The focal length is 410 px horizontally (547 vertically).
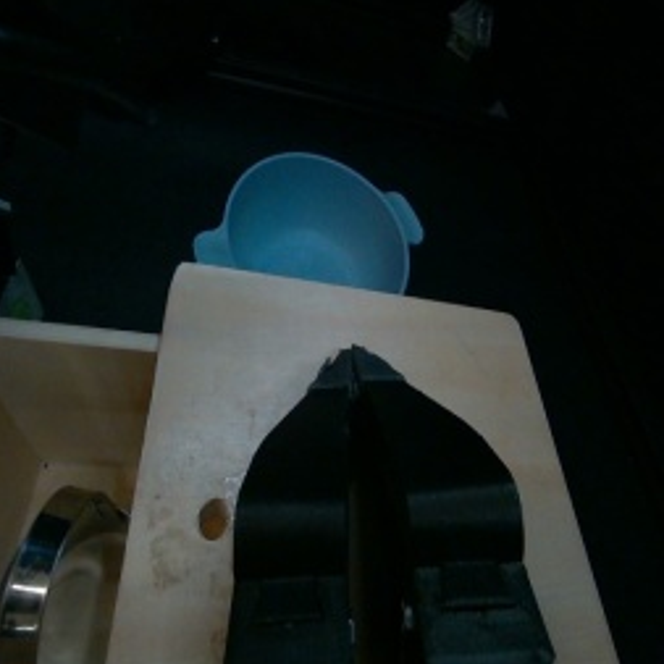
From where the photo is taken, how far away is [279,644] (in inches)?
2.57

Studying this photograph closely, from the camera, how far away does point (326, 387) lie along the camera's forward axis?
113 millimetres

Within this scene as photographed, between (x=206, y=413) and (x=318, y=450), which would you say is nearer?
(x=318, y=450)

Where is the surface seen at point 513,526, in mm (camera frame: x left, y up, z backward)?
(-32, -25, -71)

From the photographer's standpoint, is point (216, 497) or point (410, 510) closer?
point (410, 510)

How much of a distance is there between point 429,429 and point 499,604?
0.098 ft

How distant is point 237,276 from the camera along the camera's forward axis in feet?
0.55

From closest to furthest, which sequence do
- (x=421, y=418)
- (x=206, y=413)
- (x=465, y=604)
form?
(x=465, y=604)
(x=421, y=418)
(x=206, y=413)

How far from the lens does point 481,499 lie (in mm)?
73

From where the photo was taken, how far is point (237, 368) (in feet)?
0.49

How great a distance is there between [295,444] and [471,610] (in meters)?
0.04

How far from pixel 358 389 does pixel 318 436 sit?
0.110 ft

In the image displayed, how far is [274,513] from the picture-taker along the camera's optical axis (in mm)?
72

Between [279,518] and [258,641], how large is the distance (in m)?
0.01

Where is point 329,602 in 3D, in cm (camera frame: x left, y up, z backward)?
(0.0, -3.4, -7.0)

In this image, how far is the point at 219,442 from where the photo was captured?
13.5cm

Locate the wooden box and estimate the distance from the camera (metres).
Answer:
[261,392], 0.146 metres

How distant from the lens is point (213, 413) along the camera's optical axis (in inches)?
5.46
